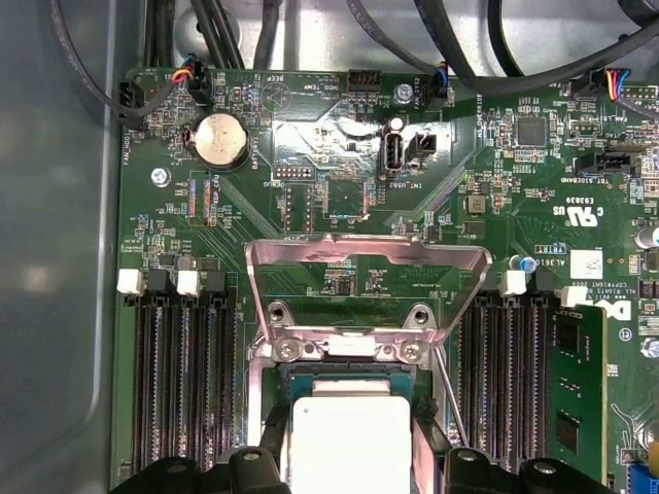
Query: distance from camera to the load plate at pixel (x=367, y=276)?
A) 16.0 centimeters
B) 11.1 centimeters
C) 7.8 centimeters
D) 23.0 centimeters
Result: A
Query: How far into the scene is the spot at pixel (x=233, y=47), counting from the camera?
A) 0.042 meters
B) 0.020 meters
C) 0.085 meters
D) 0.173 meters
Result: D
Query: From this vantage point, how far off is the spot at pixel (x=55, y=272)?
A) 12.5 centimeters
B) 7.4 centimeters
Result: A
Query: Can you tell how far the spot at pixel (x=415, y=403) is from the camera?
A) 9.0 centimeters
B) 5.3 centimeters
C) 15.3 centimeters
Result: C
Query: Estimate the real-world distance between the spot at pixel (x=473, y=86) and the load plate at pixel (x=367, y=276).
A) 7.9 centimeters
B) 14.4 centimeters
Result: A
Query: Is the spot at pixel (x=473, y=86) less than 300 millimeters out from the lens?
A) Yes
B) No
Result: A
